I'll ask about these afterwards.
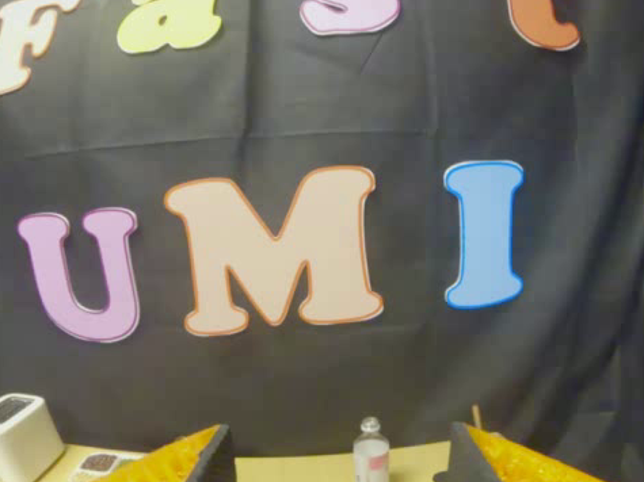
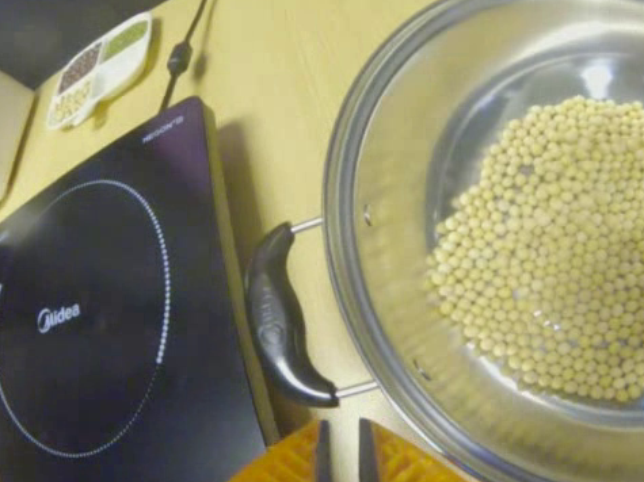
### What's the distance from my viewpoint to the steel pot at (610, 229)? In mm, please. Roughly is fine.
Around 188 mm.

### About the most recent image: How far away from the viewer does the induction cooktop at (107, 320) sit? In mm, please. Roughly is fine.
233 mm or so.

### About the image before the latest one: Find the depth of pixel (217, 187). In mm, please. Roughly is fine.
741 mm from the camera.

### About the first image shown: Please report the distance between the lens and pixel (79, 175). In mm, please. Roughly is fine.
Pixel (79, 175) sits about 719 mm away.

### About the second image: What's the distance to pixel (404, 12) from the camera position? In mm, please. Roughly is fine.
302 mm or so.

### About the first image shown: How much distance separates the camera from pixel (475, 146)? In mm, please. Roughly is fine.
Roughly 753 mm.

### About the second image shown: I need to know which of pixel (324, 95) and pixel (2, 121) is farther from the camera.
The more distant is pixel (2, 121).

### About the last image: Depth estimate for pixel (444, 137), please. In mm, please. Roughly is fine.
Roughly 227 mm.

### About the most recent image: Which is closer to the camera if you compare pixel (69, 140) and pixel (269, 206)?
That's pixel (269, 206).

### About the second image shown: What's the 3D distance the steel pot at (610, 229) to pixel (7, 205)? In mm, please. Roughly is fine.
Approximately 586 mm.

